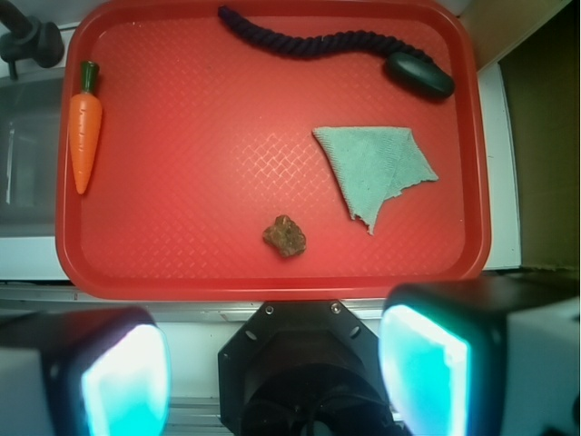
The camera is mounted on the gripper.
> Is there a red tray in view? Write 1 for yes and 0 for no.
1
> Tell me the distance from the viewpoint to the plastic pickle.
about 275 mm
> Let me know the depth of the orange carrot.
about 269 mm
